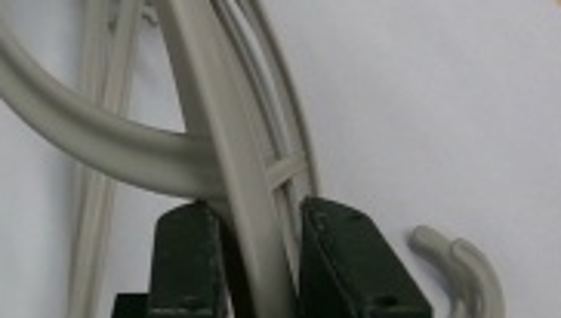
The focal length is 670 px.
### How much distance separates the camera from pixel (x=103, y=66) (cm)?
The camera sees pixel (x=103, y=66) at a depth of 30.7 cm.

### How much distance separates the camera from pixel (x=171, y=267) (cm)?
The camera sees pixel (x=171, y=267) at a depth of 8.3 cm.

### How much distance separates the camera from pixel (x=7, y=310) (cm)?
The camera sees pixel (x=7, y=310) at a depth of 24.5 cm.

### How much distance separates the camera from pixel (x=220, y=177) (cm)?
The camera sees pixel (x=220, y=177) at a depth of 9.7 cm.

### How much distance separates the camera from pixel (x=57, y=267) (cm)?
The camera sees pixel (x=57, y=267) at a depth of 26.0 cm.

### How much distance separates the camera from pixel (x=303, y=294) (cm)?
The camera sees pixel (x=303, y=294) at a depth of 9.4 cm.

